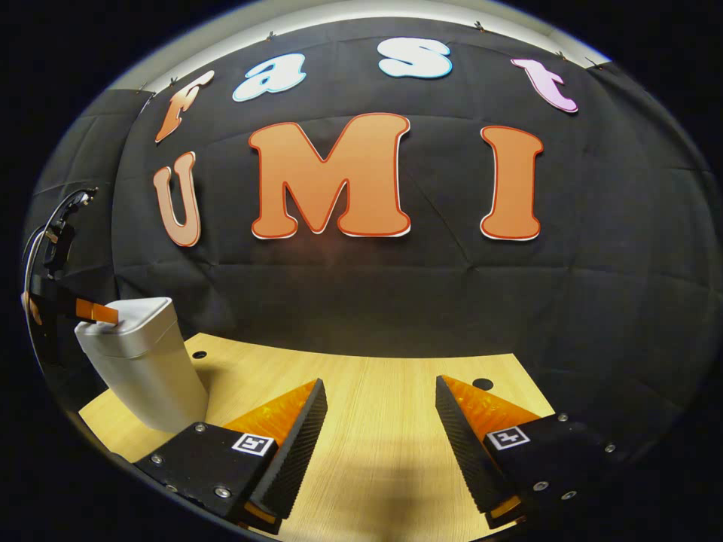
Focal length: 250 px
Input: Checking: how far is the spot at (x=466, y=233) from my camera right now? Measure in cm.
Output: 50.6
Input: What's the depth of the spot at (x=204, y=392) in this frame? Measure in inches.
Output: 16.4
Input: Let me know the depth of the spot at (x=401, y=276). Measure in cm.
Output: 56.2
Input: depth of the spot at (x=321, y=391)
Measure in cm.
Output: 13.9
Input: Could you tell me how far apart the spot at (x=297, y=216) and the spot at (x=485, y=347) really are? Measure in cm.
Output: 65.0
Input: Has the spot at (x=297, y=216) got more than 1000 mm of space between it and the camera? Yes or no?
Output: no
